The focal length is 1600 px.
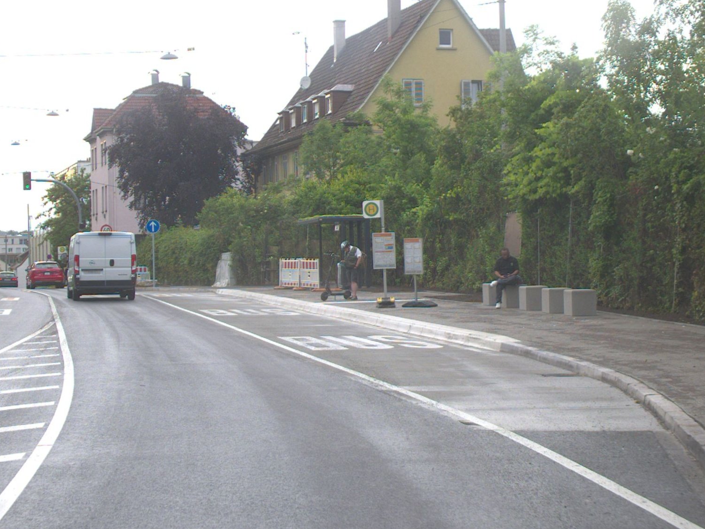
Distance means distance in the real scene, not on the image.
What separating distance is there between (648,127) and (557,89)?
30.0 feet

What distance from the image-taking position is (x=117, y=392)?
55.8 feet

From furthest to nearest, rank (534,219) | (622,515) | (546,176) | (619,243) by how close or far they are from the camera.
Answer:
(534,219)
(546,176)
(619,243)
(622,515)

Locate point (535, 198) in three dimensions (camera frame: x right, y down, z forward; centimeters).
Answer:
(456, -163, 3996)

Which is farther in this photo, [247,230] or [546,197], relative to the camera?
[247,230]

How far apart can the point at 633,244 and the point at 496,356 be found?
11.9m

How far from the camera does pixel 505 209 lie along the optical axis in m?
44.4

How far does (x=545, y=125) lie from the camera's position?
127 ft

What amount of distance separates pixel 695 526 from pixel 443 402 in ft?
24.1

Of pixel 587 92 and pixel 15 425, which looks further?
pixel 587 92

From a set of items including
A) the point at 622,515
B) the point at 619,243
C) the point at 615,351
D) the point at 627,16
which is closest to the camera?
the point at 622,515

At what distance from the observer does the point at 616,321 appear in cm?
2913

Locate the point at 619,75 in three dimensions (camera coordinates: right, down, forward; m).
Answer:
(5.32, -3.74, 31.98)

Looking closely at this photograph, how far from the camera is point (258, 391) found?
681 inches

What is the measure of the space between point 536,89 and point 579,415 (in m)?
25.3

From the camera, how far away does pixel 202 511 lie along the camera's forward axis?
30.4 ft

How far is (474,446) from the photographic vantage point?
1235cm

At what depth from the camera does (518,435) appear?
13.0 m

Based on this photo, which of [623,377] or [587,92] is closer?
[623,377]

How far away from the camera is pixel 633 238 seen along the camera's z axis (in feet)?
111

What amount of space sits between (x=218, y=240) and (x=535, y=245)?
104 ft

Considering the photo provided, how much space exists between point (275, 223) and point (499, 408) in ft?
179

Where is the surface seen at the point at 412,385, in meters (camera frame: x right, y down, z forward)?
(0.68, 1.36, 18.20)
